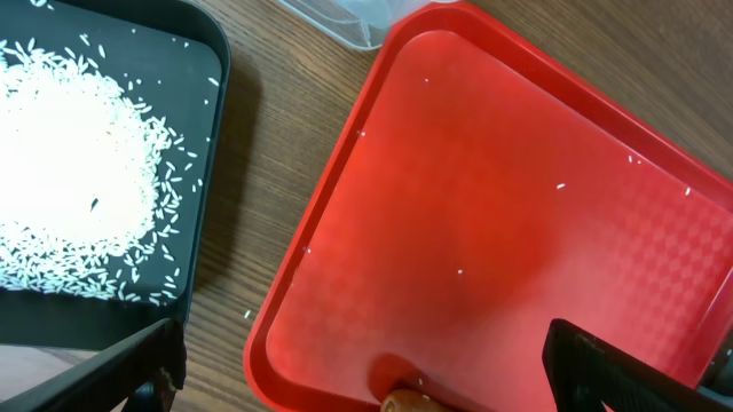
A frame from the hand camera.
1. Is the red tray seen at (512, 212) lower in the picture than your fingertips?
no
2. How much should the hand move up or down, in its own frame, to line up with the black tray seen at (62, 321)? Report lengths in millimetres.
78 down
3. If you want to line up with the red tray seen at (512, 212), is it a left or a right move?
right
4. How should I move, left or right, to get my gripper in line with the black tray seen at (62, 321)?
left
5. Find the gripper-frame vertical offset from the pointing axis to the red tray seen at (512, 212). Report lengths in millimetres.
55 down
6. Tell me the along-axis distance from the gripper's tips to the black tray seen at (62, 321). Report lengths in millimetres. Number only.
88
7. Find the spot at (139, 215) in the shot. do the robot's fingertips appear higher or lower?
lower
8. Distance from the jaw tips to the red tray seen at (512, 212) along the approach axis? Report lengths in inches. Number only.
7.1
